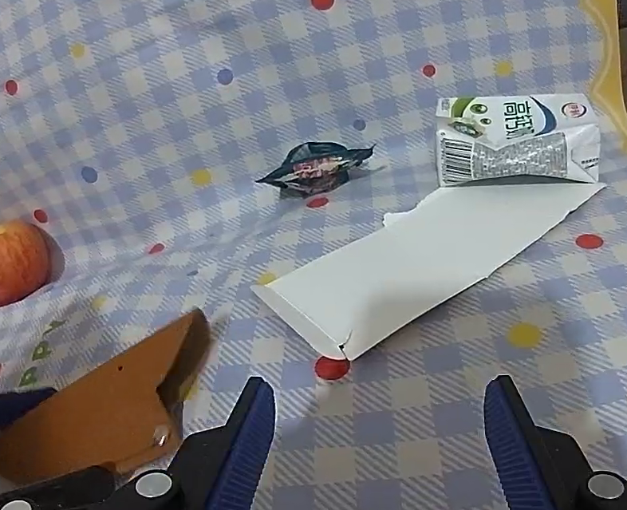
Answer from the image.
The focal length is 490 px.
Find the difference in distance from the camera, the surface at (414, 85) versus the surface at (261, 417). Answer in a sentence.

The range offset of the surface at (414, 85) beyond the surface at (261, 417) is 0.230 m.

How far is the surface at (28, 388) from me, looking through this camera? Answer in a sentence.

Along the camera's viewing axis, the surface at (28, 388) is 0.260 m out.

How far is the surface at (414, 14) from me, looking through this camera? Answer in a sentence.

In this image, the depth of the surface at (414, 14) is roughly 0.304 m.

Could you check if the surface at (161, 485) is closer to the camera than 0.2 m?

Yep.

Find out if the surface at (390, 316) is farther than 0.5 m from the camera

Nope.

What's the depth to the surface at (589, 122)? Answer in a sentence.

The distance between the lens and the surface at (589, 122) is 0.256 m.

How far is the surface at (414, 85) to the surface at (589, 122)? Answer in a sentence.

The estimated distance from the surface at (589, 122) to the surface at (414, 85) is 0.130 m.

